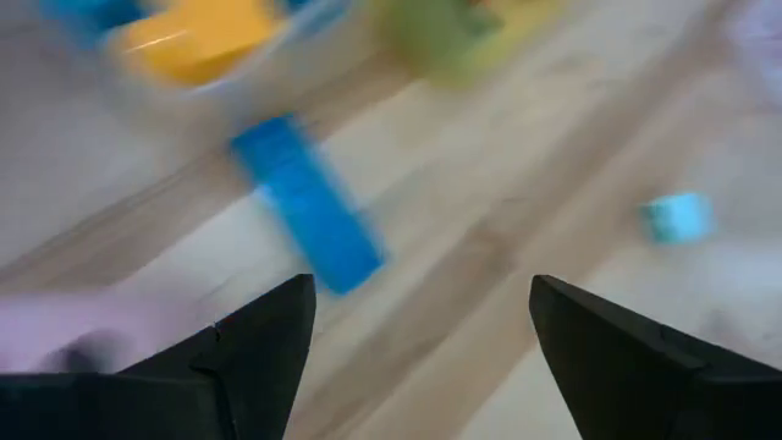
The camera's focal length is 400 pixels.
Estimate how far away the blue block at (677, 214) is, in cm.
28.0
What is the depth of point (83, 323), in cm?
17.8
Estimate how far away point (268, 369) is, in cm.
7.5
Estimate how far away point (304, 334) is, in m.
0.095
